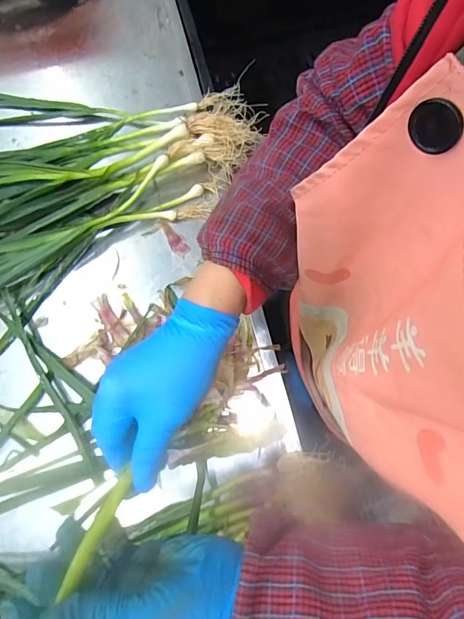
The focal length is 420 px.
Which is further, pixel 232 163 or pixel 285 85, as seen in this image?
pixel 285 85

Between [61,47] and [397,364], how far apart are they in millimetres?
699

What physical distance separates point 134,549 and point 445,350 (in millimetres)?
262

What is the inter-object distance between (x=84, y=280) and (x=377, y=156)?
0.45 meters

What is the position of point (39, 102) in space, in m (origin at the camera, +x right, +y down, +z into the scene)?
(-0.279, -0.305, 0.591)

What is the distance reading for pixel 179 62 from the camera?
58.9 cm

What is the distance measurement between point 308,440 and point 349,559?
0.705 ft

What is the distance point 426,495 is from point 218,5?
72.7 centimetres

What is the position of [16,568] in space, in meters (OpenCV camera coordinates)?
(-0.243, 0.288, 0.519)

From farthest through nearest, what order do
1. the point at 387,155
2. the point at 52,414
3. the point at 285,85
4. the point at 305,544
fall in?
the point at 285,85 > the point at 52,414 > the point at 305,544 > the point at 387,155

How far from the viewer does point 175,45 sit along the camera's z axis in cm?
59.5

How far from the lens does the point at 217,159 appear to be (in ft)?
1.76

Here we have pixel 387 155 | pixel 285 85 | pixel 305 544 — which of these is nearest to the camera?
pixel 387 155

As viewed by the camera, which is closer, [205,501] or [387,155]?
[387,155]

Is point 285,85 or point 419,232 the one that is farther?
point 285,85

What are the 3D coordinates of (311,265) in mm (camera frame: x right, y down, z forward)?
(60, -35, 309)

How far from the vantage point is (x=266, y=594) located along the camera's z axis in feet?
0.84

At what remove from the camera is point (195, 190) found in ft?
1.83

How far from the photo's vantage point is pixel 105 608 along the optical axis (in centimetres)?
25.7

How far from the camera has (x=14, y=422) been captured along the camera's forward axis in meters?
0.53

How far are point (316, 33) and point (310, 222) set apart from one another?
67.2 centimetres

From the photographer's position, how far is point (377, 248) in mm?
267

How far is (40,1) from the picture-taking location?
61.7cm
